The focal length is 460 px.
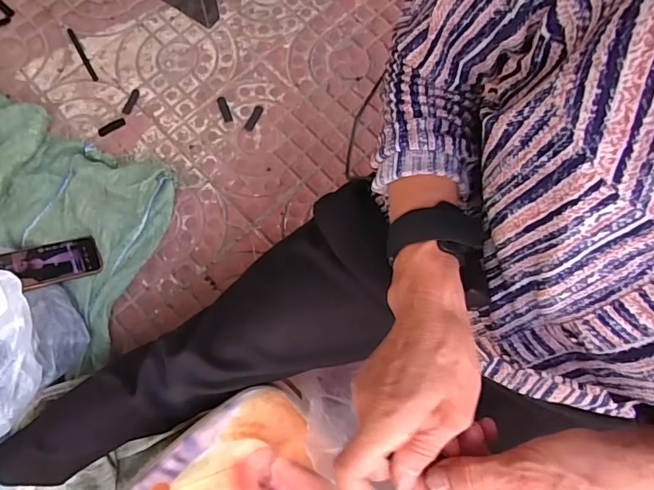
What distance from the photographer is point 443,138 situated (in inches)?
12.64

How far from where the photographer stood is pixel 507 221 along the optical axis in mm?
276

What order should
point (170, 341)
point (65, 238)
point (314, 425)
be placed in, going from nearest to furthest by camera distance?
point (314, 425) < point (170, 341) < point (65, 238)

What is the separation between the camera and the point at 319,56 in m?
0.960

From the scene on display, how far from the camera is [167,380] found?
0.527 metres

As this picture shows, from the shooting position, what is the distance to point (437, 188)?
0.318 metres

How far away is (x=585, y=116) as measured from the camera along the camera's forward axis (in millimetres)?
199

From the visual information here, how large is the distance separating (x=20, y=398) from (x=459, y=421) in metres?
0.644

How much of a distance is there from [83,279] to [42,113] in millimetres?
337

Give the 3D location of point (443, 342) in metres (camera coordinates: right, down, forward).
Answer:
(0.065, 0.055, 0.273)

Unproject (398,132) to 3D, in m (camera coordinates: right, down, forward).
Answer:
(0.049, -0.079, 0.330)

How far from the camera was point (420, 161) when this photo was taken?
1.052ft

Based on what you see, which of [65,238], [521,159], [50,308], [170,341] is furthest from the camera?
[65,238]

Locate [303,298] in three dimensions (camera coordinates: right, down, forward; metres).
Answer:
(-0.027, 0.057, 0.495)

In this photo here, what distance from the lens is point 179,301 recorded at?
80.8 cm

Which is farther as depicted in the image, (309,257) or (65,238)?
(65,238)

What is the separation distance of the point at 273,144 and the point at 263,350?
19.43 inches

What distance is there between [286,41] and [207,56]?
16.6 centimetres

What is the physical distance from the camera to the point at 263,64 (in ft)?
3.074

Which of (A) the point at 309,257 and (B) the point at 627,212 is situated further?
(A) the point at 309,257

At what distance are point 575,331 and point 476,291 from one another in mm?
66

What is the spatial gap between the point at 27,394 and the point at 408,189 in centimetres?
64.3

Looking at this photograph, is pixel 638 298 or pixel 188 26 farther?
pixel 188 26
